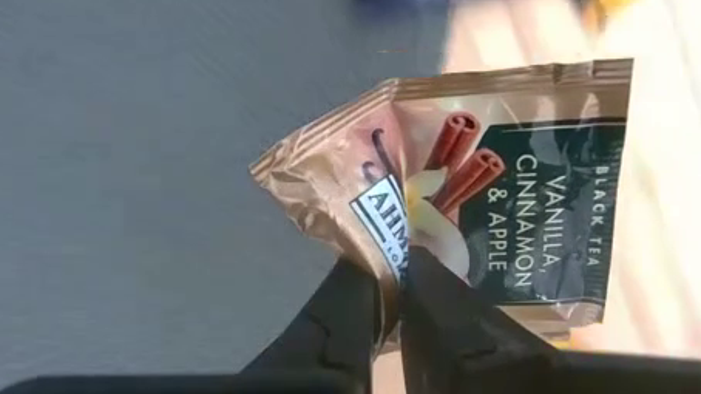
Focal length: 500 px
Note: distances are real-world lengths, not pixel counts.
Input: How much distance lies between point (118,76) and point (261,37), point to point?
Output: 4.8 cm
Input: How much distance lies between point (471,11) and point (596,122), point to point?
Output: 9.2 cm
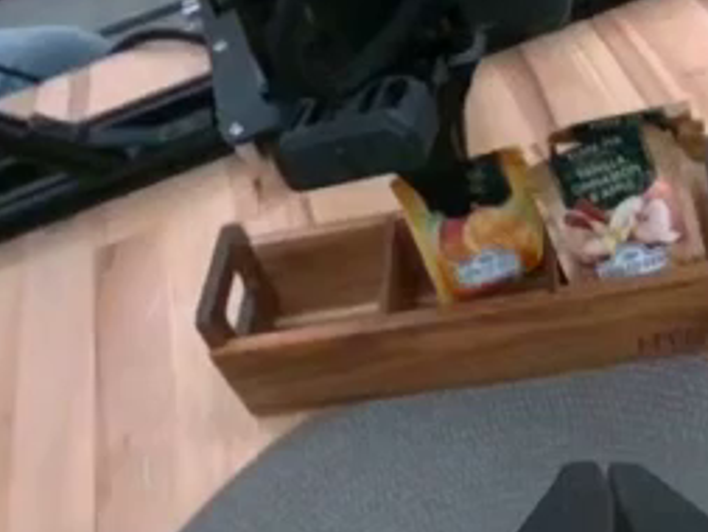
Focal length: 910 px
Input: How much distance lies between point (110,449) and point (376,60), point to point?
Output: 25.0 cm
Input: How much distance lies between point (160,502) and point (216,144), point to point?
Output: 26.0 cm
